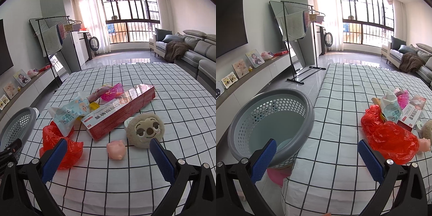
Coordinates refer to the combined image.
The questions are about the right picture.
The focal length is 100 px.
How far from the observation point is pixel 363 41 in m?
2.75

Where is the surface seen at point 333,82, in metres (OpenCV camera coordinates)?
(0.037, -0.095, 0.378)

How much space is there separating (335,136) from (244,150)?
26.5 centimetres

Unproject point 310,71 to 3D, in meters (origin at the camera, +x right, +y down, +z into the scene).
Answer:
(-0.231, -0.634, 1.655)

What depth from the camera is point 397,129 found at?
12.8cm

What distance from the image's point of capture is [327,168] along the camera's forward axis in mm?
156

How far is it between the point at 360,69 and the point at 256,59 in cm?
114.6

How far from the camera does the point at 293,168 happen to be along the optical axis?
0.510 ft

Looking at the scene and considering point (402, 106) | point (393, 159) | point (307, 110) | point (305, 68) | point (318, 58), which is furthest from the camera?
point (318, 58)

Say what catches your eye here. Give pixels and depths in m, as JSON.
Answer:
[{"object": "perforated grey basket", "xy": [270, 123], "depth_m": 0.369}, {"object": "red plastic bag", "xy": [388, 135], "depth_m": 0.135}]

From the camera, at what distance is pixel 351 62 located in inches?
81.02

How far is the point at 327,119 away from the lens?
0.793 feet

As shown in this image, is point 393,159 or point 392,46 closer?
point 393,159

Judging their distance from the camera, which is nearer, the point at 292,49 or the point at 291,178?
the point at 291,178

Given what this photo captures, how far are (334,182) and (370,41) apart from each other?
12.583ft

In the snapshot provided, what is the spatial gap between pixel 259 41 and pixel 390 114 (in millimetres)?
1581

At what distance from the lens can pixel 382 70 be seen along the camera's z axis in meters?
0.49

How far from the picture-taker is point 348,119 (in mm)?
240
